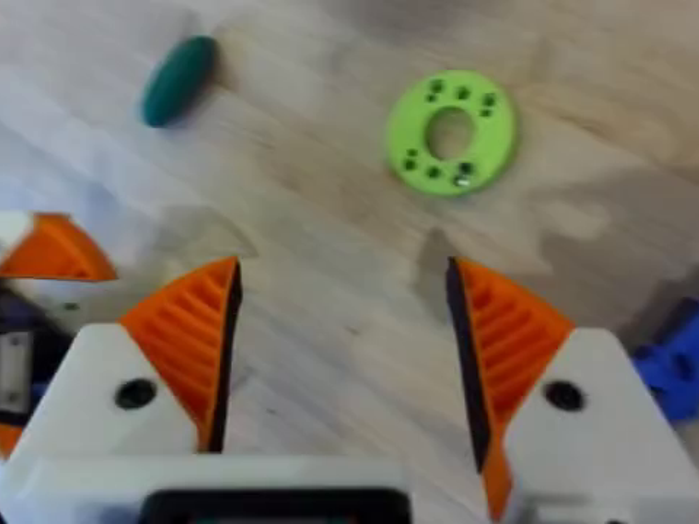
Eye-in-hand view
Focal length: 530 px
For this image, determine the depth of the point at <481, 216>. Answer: 0.391m
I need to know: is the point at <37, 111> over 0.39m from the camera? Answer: Yes
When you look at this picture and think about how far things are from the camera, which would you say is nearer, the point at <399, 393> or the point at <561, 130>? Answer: The point at <561, 130>
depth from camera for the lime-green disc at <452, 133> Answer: 0.390m
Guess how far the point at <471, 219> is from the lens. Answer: 0.394m
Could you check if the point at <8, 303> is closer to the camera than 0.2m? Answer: No
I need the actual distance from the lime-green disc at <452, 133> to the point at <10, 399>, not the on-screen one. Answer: 0.362m
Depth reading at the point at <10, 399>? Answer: 0.364m
